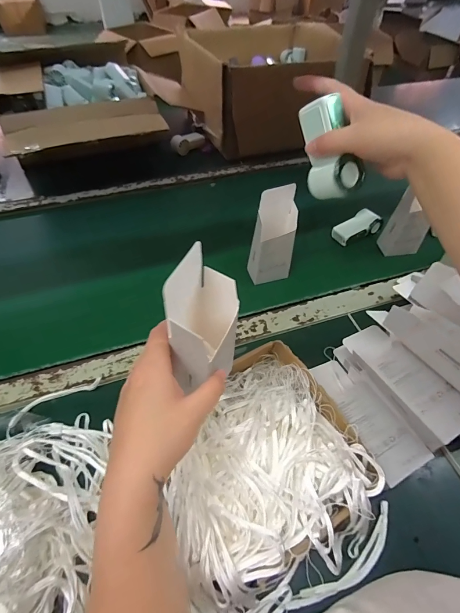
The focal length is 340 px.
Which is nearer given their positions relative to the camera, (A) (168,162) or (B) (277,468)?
(B) (277,468)

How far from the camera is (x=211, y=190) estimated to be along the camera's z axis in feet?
2.512

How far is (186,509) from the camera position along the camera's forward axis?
12.25 inches

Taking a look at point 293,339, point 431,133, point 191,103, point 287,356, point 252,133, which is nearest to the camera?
point 431,133

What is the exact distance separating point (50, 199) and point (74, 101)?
0.260 metres

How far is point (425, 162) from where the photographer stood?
291 millimetres

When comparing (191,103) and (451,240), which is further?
(191,103)

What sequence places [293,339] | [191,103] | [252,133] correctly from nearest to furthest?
[293,339]
[252,133]
[191,103]

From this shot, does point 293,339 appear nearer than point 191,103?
Yes

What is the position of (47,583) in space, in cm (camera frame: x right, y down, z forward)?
(-15.6, 23.8, 29.0)

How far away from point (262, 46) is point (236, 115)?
0.458 meters

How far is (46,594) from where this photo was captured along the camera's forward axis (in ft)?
0.953

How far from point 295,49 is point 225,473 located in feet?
3.783

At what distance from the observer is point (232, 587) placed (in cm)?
27.7

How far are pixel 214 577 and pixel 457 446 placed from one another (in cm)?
31.3

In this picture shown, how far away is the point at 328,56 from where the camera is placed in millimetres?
1008

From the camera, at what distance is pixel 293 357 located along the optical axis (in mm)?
416

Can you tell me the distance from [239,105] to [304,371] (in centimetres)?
62.4

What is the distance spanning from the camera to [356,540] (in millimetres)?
326

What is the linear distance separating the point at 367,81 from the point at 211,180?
440 mm

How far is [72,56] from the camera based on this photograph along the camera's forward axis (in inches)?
34.05

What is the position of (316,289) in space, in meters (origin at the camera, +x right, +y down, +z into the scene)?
(0.172, -0.034, 0.673)

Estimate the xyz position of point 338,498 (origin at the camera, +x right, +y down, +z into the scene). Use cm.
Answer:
(10.6, 18.6, 32.7)
